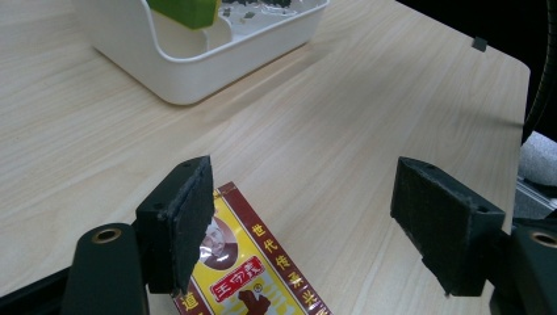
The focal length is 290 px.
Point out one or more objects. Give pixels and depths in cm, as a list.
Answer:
- white tub (189, 62): 19.8 cm
- packet (254, 276): 14.4 cm

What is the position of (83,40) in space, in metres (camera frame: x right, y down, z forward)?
(-0.182, -0.110, 0.264)

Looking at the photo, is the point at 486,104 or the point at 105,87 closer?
the point at 105,87

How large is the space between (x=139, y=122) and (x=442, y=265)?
21.6cm

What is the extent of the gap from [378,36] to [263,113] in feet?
0.822

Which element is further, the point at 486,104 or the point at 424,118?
the point at 486,104

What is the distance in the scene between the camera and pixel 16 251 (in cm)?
15.0

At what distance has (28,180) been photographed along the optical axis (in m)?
0.174

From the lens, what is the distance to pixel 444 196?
0.076m

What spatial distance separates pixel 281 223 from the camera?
0.633ft

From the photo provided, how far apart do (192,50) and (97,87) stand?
0.295 ft

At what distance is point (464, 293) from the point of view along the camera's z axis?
0.072 meters

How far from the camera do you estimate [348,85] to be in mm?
310

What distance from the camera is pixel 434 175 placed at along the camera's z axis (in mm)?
85

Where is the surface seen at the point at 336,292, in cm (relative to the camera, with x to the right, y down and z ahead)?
(3.5, 8.2, 17.3)

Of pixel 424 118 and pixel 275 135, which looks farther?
pixel 424 118

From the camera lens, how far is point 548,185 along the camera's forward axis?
1269mm

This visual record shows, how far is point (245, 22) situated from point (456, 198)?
0.298 metres
